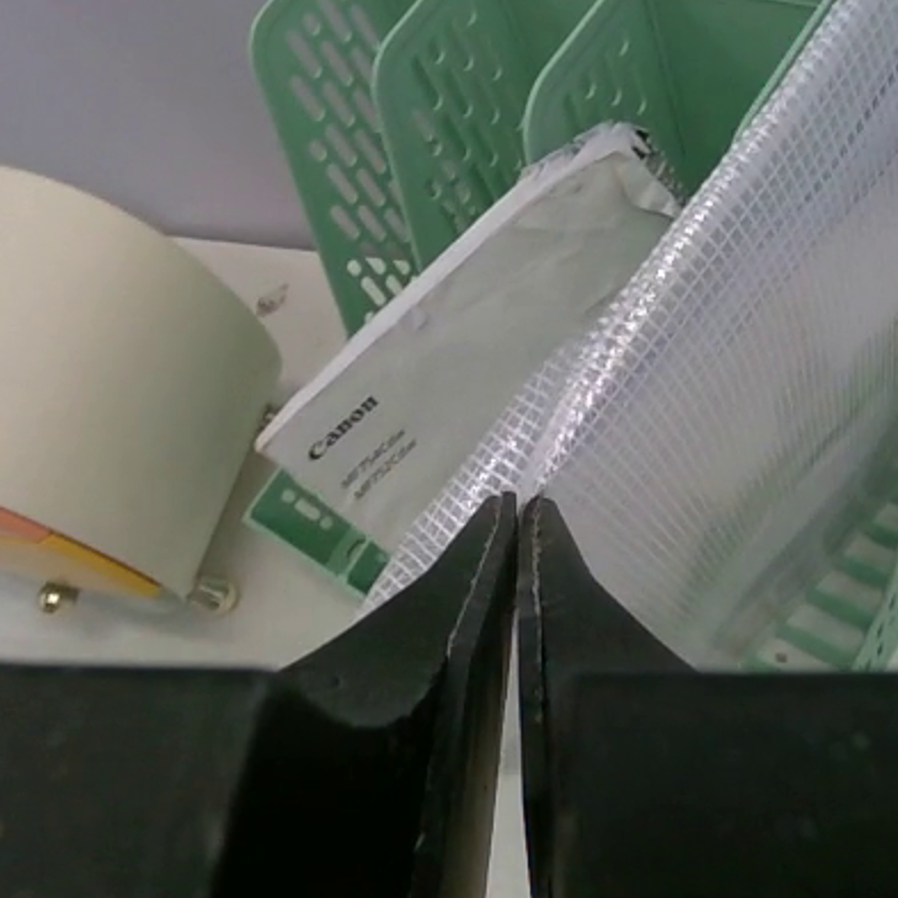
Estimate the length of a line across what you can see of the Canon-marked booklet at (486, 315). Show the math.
Physical span ≈ 17.4 cm
Opposite edges: (325, 504), (643, 132)
Span in pixels = √((643 - 325)² + (504 - 132)²) = 489 px
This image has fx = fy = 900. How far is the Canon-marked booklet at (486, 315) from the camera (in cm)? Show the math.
Distance from the camera = focal length · physical span / span in pixels = 900 · 17.4 / 489 = 32.0 cm
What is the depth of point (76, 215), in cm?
45.7
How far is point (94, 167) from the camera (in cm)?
71.4
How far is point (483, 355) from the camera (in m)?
0.327
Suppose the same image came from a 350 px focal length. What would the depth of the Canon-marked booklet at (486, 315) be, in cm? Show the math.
Distance from the camera = focal length · physical span / span in pixels = 350 · 17.4 / 489 = 12.5 cm
